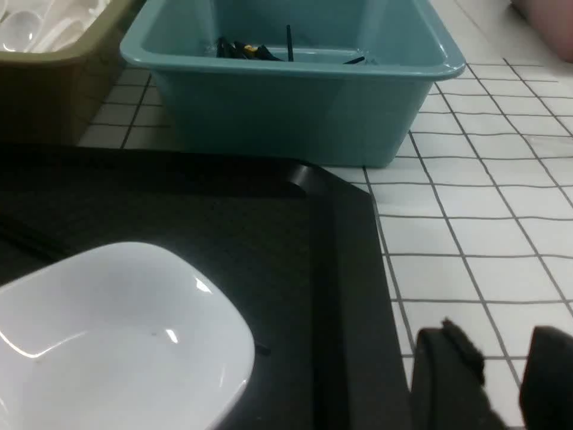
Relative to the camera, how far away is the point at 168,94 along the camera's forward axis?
37.6cm

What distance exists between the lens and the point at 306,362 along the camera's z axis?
27.1cm

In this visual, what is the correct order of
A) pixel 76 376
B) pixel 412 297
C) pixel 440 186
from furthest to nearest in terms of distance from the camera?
pixel 440 186 → pixel 412 297 → pixel 76 376

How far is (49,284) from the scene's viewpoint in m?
0.27

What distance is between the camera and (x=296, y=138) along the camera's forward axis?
0.41 meters

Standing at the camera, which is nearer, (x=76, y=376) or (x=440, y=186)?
(x=76, y=376)

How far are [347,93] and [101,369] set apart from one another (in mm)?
236

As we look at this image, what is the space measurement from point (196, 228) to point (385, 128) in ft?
0.52

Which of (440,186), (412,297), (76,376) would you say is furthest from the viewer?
(440,186)

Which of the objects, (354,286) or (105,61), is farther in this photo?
(105,61)

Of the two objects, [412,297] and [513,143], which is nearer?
[412,297]

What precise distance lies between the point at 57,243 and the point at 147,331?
10.3 cm

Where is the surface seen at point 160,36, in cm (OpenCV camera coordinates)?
(-9.6, -13.5, 41.6)

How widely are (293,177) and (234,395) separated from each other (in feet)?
0.70

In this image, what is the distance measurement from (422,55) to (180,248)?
0.798 ft

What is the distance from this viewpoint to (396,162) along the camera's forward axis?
0.45 metres

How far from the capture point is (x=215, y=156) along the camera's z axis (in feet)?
1.35

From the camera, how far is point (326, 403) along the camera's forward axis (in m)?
0.25

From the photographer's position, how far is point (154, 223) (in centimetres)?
35.6

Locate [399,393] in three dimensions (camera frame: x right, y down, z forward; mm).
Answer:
(49, 78, 236)

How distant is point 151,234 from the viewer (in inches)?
13.67

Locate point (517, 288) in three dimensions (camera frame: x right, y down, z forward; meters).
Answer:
(0.143, 0.045, 0.334)

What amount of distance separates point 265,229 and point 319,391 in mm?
131
